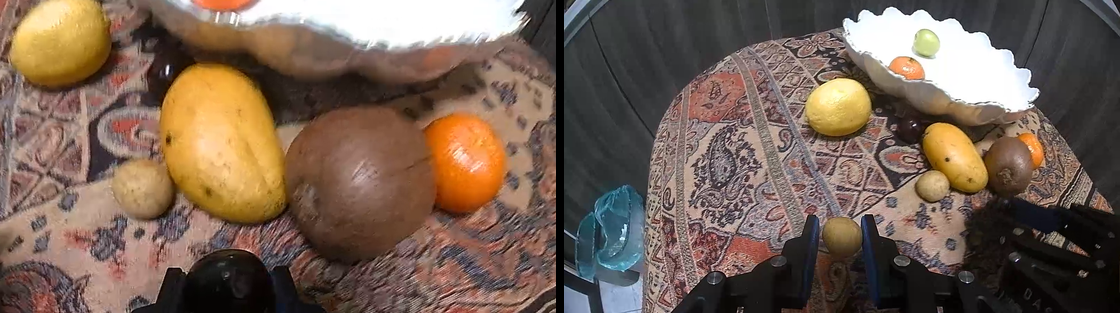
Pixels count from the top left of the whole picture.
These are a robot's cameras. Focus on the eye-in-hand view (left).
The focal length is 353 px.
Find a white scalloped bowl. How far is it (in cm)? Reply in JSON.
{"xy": [336, 31], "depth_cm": 11.0}
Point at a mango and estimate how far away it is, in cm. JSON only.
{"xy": [222, 150], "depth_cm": 13.4}
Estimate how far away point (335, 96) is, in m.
0.182
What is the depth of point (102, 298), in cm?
13.6
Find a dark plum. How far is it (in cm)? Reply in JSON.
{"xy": [229, 297], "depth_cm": 10.5}
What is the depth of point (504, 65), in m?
0.186
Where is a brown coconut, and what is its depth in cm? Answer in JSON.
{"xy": [359, 183], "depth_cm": 10.8}
